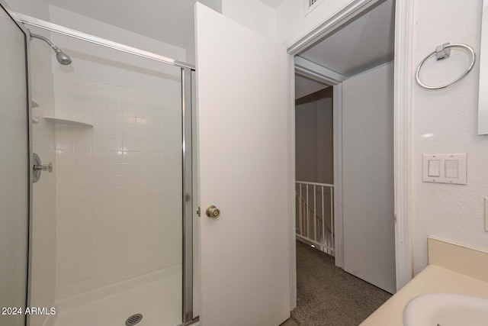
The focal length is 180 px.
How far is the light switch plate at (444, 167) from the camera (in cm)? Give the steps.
Opposite edges: (422, 169), (467, 169)
Real span ≈ 16.9 cm
Span in pixels = 467 - 422 = 45 px
Depth = focal length × real span / span in pixels = 180 × 16.9 / 45 = 67.6 cm
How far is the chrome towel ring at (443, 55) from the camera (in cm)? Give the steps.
Opposite edges: (420, 86), (470, 46)
Real span ≈ 23.9 cm
Span in pixels = √((470 - 420)² + (86 - 46)²) = 64 px
Depth = focal length × real span / span in pixels = 180 × 23.9 / 64 = 67.2 cm
